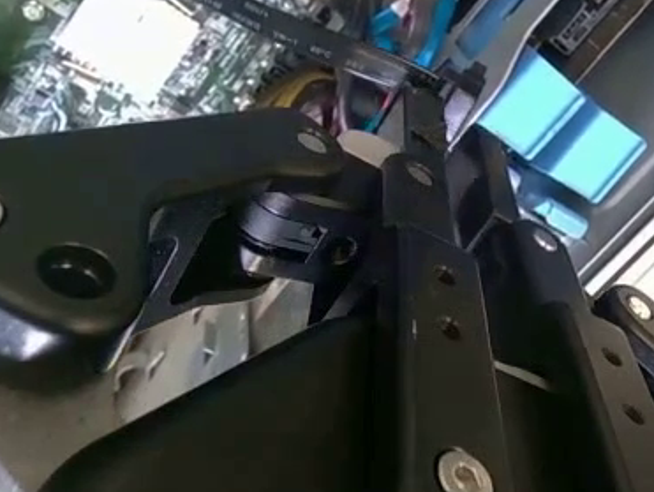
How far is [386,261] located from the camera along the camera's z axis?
3.75 inches

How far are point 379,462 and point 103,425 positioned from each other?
0.027 meters

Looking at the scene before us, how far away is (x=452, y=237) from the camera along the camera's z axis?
0.346ft

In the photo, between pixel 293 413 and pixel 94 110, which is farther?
pixel 94 110

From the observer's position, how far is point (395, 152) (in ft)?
0.417

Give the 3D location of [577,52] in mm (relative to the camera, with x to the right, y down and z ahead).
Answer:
(74, -57, 194)

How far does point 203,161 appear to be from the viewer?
9.5 centimetres

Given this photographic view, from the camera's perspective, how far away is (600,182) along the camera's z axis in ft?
0.702

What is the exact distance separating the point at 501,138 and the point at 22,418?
0.532ft

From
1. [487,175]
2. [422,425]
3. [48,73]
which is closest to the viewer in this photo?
[422,425]

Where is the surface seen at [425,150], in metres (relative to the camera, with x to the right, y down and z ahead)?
(0.019, -0.018, 0.131)

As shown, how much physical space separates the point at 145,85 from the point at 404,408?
0.272 m

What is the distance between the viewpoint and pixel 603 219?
0.761 ft

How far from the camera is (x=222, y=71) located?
32.0 cm

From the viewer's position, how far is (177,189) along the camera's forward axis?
88 millimetres

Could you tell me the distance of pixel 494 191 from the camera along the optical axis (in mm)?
131

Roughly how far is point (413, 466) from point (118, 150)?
0.052 m

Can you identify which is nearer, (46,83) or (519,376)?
(519,376)

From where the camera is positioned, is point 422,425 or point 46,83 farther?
point 46,83

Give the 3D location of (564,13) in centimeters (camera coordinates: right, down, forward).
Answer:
(6.9, -6.8, 19.1)

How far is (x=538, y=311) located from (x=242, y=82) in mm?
248

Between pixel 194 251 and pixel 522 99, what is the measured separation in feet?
0.412

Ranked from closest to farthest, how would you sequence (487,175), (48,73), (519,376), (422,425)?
1. (422,425)
2. (519,376)
3. (487,175)
4. (48,73)
